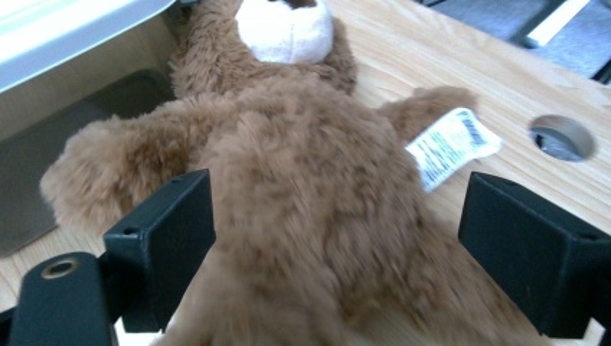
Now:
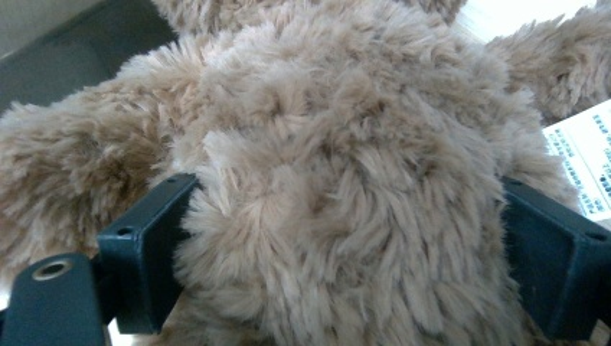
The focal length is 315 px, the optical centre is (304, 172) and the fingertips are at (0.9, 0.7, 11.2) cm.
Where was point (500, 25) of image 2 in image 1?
[374, 103]
